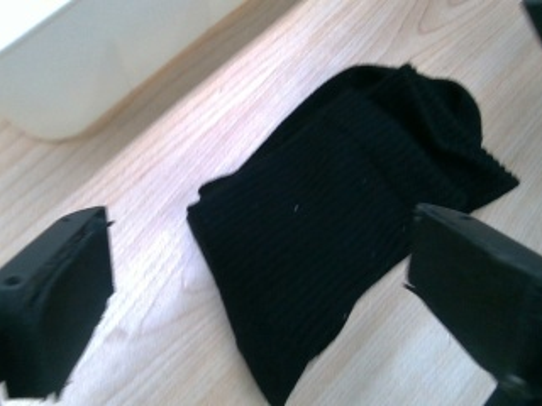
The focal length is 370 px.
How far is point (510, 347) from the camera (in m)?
0.065
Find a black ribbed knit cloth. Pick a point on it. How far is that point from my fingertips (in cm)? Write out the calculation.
Where the fingertips would meet: pixel (253, 227), depth ~ 11.4 cm
Black ribbed knit cloth: pixel (300, 222), depth ~ 16.2 cm
Ahead = object depth - fingertip depth = 16.2 - 11.4 = 4.8 cm
Right of the fingertips ~ 2.5 cm
Down from the fingertips ~ 0.1 cm
Straight-line distance = sqrt(ahead**2 + right**2 + down**2) = sqrt(4.8**2 + 2.5**2 + 0.1**2) = 5.4 cm
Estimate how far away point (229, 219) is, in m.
0.162
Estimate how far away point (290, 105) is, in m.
0.200
